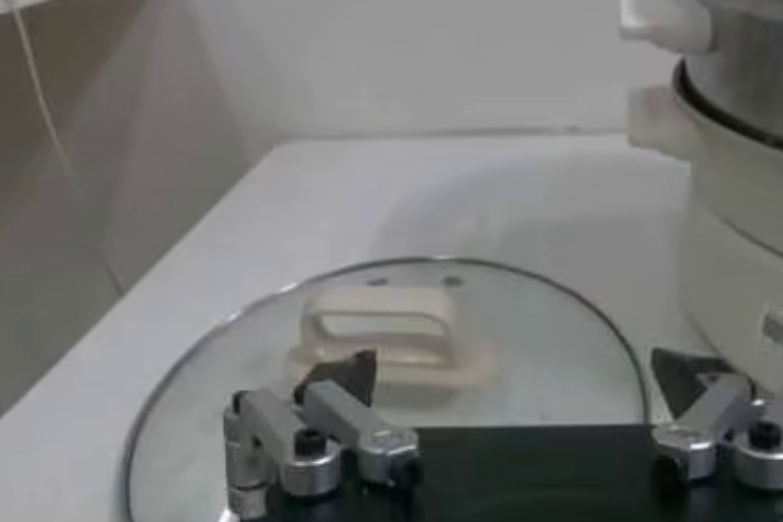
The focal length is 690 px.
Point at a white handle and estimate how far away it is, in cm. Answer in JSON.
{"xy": [662, 17], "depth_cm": 34.5}
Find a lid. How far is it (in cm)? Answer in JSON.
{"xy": [512, 353], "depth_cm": 41.7}
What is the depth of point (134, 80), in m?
0.770
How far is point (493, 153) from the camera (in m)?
0.700
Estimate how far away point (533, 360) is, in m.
0.411
